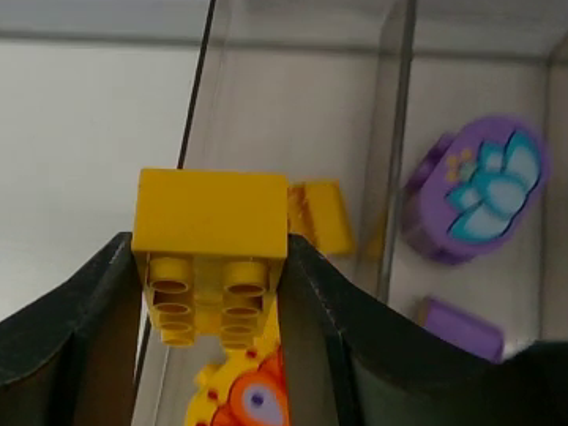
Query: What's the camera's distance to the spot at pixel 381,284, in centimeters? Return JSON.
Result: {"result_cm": 23.3}
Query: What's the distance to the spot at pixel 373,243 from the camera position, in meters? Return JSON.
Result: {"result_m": 0.261}
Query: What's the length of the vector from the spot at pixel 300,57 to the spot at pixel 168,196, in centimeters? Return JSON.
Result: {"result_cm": 19.4}
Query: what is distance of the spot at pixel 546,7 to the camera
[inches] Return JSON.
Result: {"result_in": 11.0}
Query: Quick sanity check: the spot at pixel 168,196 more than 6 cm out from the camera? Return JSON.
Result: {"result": true}
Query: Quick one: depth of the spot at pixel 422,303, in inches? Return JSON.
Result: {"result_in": 11.0}
